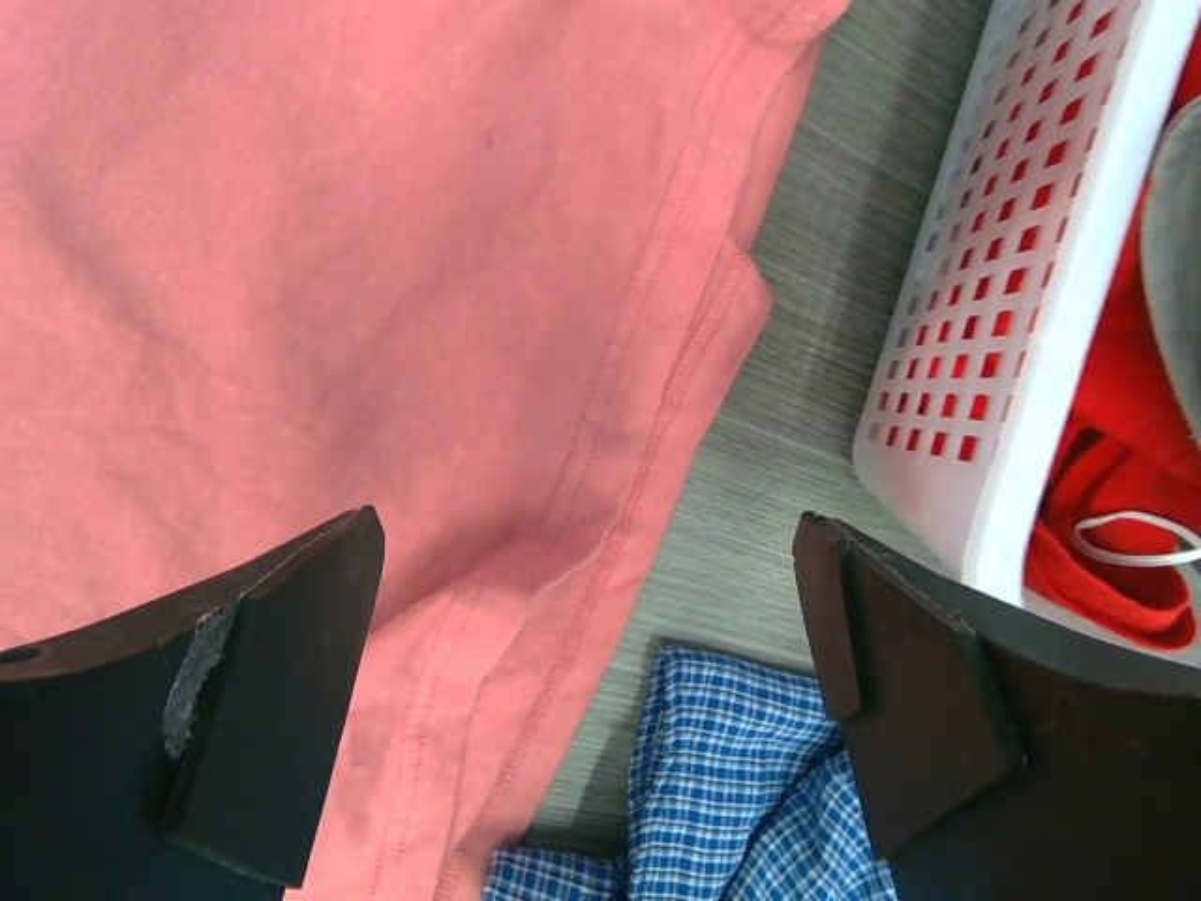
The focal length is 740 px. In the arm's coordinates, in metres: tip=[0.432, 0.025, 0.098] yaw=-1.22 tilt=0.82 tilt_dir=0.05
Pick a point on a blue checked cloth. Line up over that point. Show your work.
Blue checked cloth: pixel (744, 802)
Where the gripper would land: (515, 483)
Error right in the image: about 0.074 m
Error up in the image: about -0.108 m
Image right, in the arm's axes = (cos(yaw), sin(yaw)) = (cos(-1.22), sin(-1.22)) = (0.344, -0.939)
Image up, in the arm's axes = (-sin(yaw), cos(yaw)) = (0.939, 0.344)
Move = error right * image right + error up * image up = 0.074 * (0.344, -0.939) + (-0.108) * (0.939, 0.344) = (-0.076, -0.107) m
Target = tip + move = (0.432, 0.025) + (-0.076, -0.107) = (0.356, -0.082) m
Distance to move = sqrt((-0.076)^2 + (-0.107)^2) = 0.131 m
Lined up before the move (within 0.02 m)? 0.131 >= 0.02, so no
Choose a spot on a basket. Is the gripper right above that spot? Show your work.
Basket: pixel (1074, 76)
Where the gripper would land: (515, 483)
Error right in the image: about 0.122 m
Error up in the image: about 0.107 m
Image right, in the arm's axes = (cos(yaw), sin(yaw)) = (cos(-1.22), sin(-1.22)) = (0.344, -0.939)
Image up, in the arm's axes = (-sin(yaw), cos(yaw)) = (0.939, 0.344)
Move = error right * image right + error up * image up = 0.122 * (0.344, -0.939) + 0.107 * (0.939, 0.344) = (0.142, -0.078) m
Target = tip + move = (0.432, 0.025) + (0.142, -0.078) = (0.574, -0.053) m
Distance to move = sqrt(0.142^2 + (-0.078)^2) = 0.162 m
Lined up (within 0.02 m)? 0.162 >= 0.02, so no
